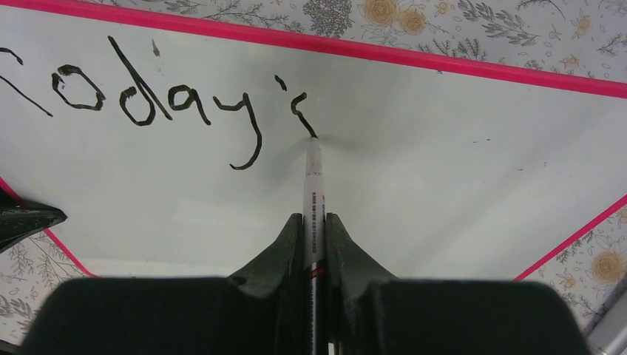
> closer to camera: the spot at pixel column 318, row 44 or the spot at pixel column 139, row 247?
The spot at pixel column 318, row 44 is nearer.
> closer to camera: the spot at pixel column 270, row 257 or the spot at pixel column 257, row 239?
The spot at pixel column 270, row 257 is nearer.
> closer to camera: the spot at pixel column 81, row 83 or the spot at pixel column 455, row 22?
The spot at pixel column 81, row 83 is nearer.
> So how far away from us is the spot at pixel column 387, row 131 in this picture? I need it in millimeters. No need to be exact.
The spot at pixel column 387, row 131 sits about 170 millimetres away.
